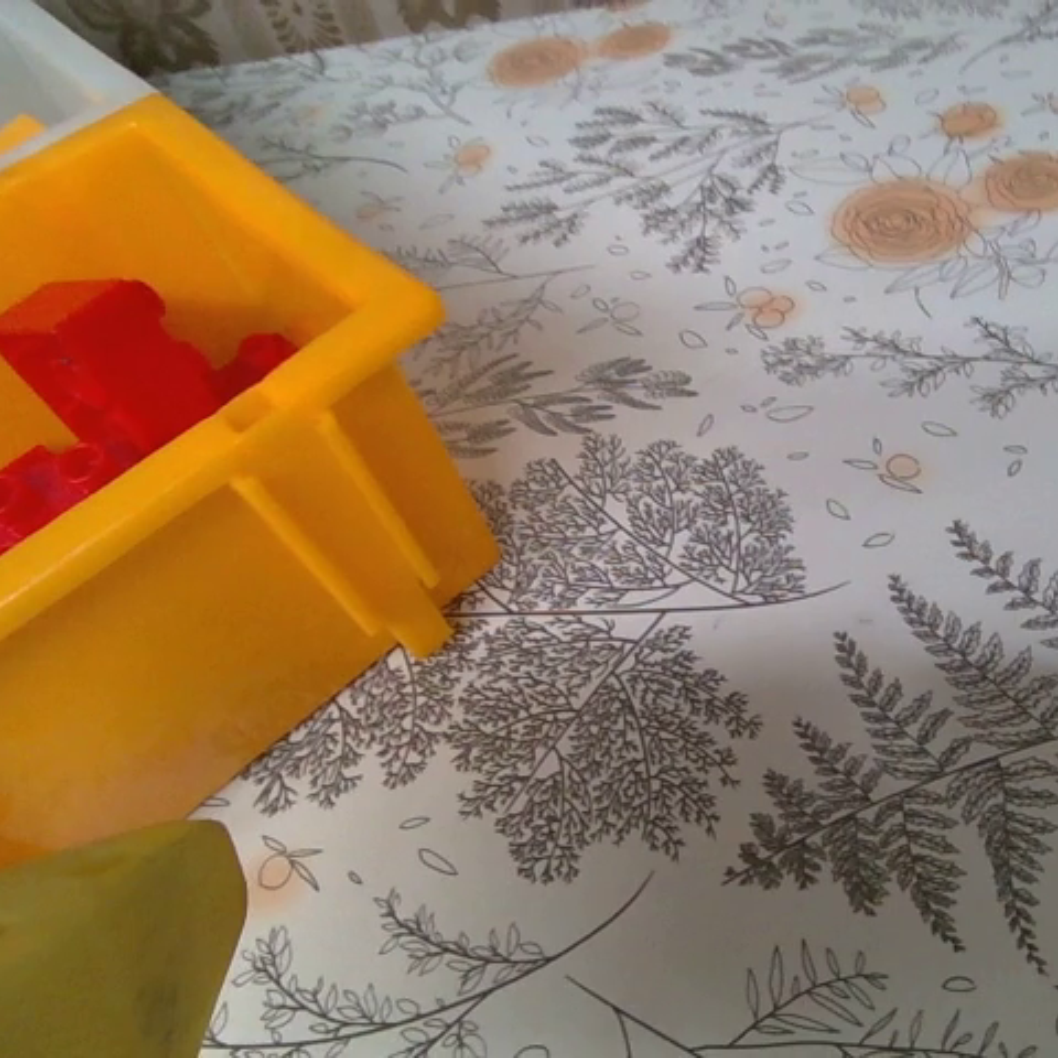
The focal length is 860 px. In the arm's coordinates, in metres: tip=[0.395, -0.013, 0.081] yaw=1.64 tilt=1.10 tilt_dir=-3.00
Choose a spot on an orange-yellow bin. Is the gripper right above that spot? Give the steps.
Orange-yellow bin: at (175, 622)
Spot straight below the gripper: (728, 972)
Gap right in the picture ≈ -0.083 m
Gap up in the picture ≈ 0.046 m
Picture right, in the arm's axes = (cos(yaw), sin(yaw)) = (cos(1.64), sin(1.64)) = (-0.069, 0.998)
Picture up, in the arm's axes = (-sin(yaw), cos(yaw)) = (-0.998, -0.069)
Move = gap right × picture right + gap up × picture up = -0.083 × (-0.069, 0.998) + 0.046 × (-0.998, -0.069) = (-0.040, -0.086) m
Goal = tip + move = (0.395, -0.013) + (-0.040, -0.086) = (0.355, -0.099) m
Length of the move = √((-0.040)² + (-0.086)²) = 0.095 m
Lined up (within 0.02 m)? 0.095 ≥ 0.02, so no
